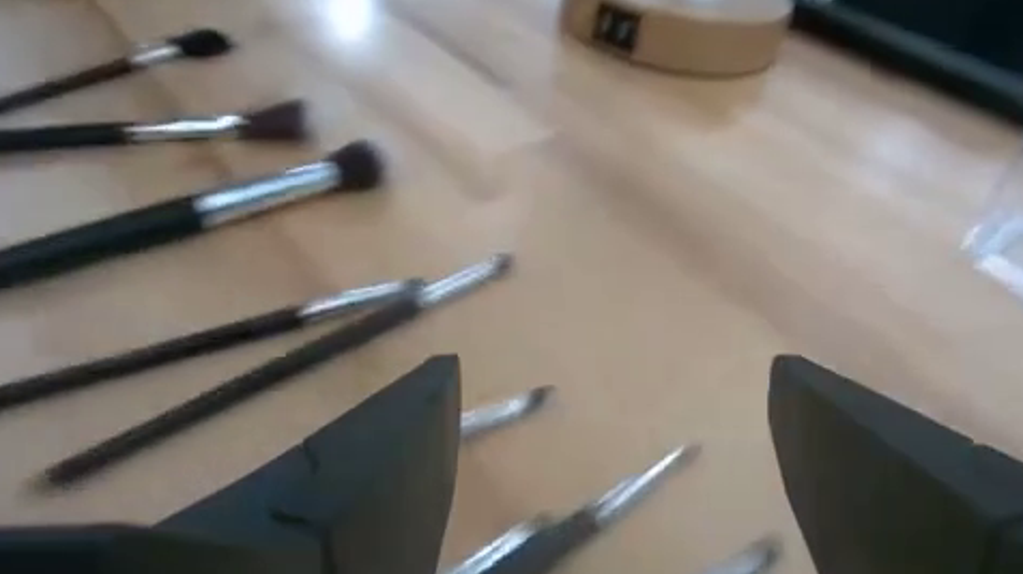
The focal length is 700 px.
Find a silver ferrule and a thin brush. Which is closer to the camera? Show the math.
Silver ferrule: pixel (252, 196), depth ≈ 24.1 cm
Thin brush: pixel (276, 123), depth ≈ 28.9 cm
Compare the depths: 24.1 < 28.9
Closer: silver ferrule
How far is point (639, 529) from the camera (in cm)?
17.4
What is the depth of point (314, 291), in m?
0.222
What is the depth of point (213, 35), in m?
0.343
